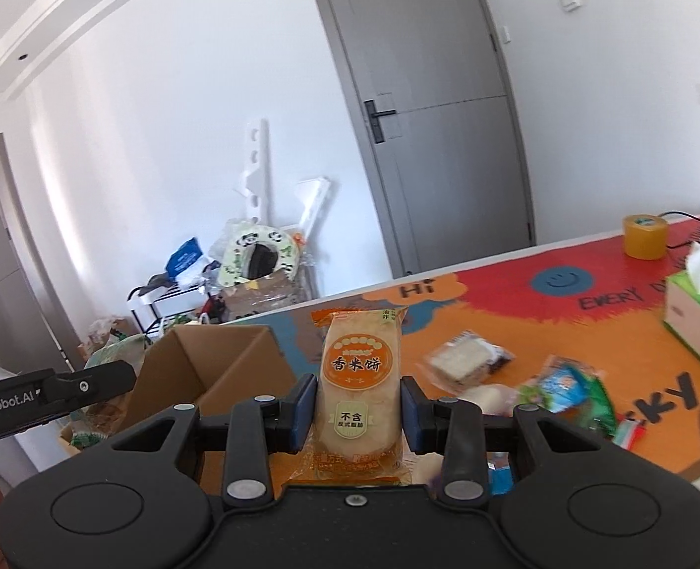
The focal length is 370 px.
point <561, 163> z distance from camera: 1.38 meters
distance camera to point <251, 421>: 0.08 meters
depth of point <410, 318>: 0.50 meters
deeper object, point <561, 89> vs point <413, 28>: point <413, 28>
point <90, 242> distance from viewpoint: 2.14 meters
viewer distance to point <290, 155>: 1.88 meters
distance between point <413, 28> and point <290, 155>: 0.96 meters
